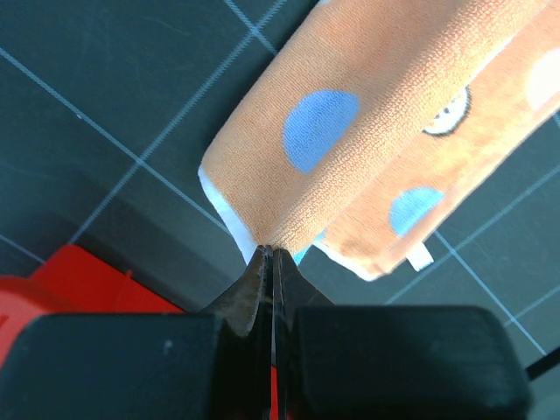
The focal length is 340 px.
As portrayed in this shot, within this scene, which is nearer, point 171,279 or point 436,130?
point 436,130

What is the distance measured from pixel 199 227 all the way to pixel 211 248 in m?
0.018

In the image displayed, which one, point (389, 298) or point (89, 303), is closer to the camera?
point (89, 303)

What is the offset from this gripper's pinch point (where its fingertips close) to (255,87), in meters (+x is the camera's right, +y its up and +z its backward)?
(-0.010, 0.085, -0.035)

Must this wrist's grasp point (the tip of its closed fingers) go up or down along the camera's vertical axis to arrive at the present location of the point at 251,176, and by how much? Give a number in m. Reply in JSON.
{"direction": "up", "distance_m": 0.035}

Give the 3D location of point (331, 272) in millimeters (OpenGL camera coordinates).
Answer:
(39, -47, -266)

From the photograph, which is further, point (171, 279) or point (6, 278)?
point (171, 279)

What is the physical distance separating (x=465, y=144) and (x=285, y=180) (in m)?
0.140

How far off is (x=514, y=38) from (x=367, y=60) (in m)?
0.119

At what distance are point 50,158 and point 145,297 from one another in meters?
0.108

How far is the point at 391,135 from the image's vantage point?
0.132 m

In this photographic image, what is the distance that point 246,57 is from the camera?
0.640 feet

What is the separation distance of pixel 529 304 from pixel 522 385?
34.9 centimetres

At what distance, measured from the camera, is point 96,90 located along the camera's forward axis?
195mm

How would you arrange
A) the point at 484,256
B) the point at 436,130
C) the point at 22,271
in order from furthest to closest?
1. the point at 484,256
2. the point at 22,271
3. the point at 436,130

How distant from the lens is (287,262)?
120 millimetres

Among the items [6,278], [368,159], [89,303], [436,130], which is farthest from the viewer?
[436,130]

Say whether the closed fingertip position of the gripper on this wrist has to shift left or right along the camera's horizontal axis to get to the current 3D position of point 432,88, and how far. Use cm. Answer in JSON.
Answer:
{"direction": "right", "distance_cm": 6.0}

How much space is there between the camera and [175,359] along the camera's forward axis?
0.031m

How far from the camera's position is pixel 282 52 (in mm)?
182

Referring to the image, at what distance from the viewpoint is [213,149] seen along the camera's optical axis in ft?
0.623

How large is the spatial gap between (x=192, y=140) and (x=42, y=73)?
0.288 feet

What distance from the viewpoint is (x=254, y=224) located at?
0.517 ft

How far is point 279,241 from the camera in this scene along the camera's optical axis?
0.479 ft

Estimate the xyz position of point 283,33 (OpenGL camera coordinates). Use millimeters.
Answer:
(2, 100, -192)

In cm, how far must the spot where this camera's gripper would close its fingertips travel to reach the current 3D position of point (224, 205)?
3.9

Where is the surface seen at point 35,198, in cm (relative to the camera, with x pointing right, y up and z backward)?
(-15.7, 0.9, -21.7)
